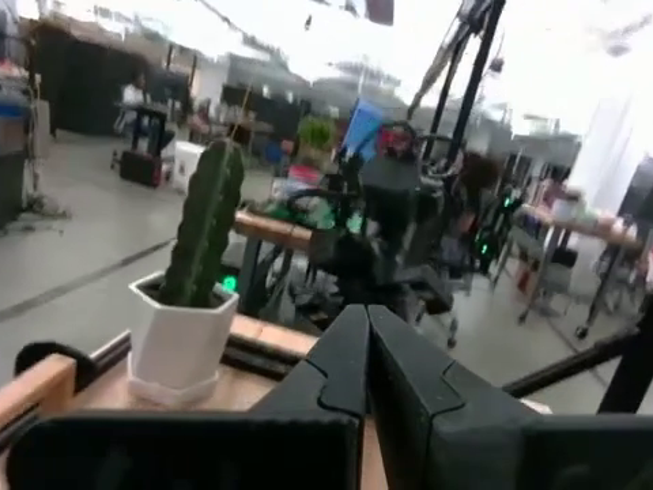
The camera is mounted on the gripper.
Prompt: For the spot at 49,334 and the spot at 385,247, which is farther from the camera?
Response: The spot at 49,334.

Prompt: How far away does the spot at 265,332 sit from the point where this was shot? Report lengths in m.
Response: 0.82m.

Prompt: Of the spot at 125,255 and the spot at 159,289, which has the smaller depth?
Response: The spot at 159,289.

Prompt: The spot at 246,46 — depth? Report lengths in m.
Response: 4.91m.

Prompt: What's the depth of the spot at 531,127 in this frame? Report lengths in m.
Response: 4.48m.

